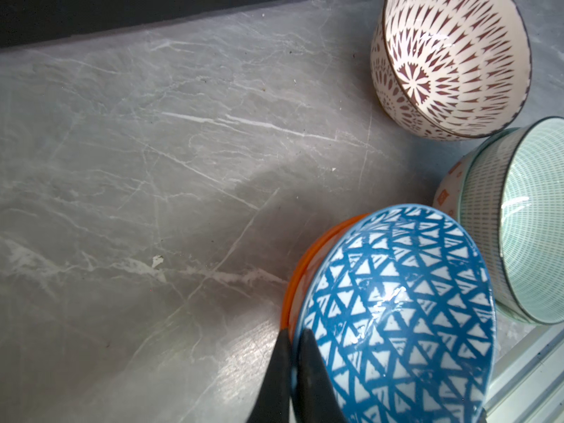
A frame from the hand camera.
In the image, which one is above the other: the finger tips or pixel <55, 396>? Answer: the finger tips
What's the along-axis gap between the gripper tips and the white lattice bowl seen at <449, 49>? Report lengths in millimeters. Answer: 162 millimeters
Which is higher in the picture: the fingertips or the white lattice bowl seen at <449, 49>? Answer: the white lattice bowl seen at <449, 49>
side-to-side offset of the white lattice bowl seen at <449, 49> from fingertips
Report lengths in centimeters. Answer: right 13 centimeters
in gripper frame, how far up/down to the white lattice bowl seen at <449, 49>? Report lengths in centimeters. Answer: up 11 centimeters
